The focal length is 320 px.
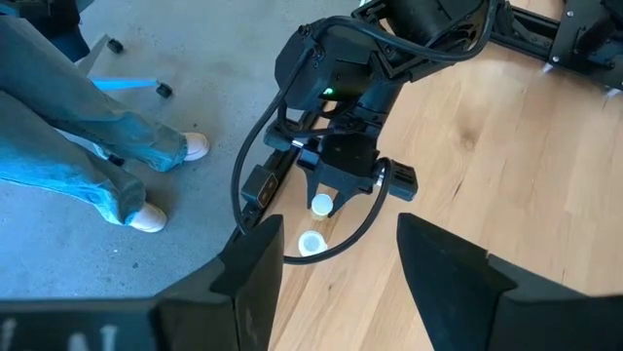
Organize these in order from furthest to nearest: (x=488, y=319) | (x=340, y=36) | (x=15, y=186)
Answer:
(x=15, y=186) → (x=340, y=36) → (x=488, y=319)

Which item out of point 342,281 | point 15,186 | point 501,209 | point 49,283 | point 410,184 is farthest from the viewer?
point 15,186

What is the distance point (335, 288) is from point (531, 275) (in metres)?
0.38

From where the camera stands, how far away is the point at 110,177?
100.4 centimetres

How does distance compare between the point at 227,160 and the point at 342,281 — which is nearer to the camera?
the point at 342,281

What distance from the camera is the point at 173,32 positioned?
5.299 ft

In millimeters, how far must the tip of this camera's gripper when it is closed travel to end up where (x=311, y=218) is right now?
345

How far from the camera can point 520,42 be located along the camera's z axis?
524mm

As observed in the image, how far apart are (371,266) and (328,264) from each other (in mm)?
58

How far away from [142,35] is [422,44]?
176.7 cm

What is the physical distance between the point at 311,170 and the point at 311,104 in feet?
0.32

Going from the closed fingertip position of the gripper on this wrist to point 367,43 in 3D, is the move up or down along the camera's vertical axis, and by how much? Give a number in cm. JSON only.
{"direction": "up", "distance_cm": 12.5}

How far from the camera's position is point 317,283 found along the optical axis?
0.42m

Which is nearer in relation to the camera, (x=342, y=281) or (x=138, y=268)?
(x=342, y=281)

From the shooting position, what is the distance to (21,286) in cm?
120.9

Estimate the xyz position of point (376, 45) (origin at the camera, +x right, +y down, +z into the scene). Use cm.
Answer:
(5.6, -10.7, 26.1)

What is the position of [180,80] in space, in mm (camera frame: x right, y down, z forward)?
(-632, -449, 1517)

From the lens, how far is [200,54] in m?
1.57

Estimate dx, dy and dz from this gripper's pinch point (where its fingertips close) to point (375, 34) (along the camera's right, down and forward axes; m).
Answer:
(0.041, -0.128, 0.137)

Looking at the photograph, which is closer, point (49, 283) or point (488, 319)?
point (488, 319)

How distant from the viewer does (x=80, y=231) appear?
1275 mm

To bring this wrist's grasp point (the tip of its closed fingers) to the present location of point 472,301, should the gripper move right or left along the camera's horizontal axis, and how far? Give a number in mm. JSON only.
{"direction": "right", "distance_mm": 23}

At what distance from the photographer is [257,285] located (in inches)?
2.70

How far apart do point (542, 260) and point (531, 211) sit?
0.07m

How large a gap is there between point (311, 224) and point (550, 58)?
1.568ft

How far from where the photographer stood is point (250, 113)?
1444 mm

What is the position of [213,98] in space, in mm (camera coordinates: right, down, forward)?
(-457, -348, 1478)
